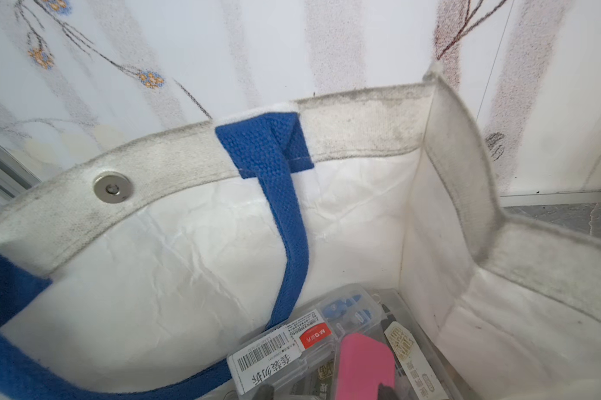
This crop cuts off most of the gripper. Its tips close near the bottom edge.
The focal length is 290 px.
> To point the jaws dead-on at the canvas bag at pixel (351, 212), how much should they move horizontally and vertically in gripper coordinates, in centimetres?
Go 1.6 cm to the right and 2.3 cm up.
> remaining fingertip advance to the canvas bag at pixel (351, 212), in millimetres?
About 94 mm.
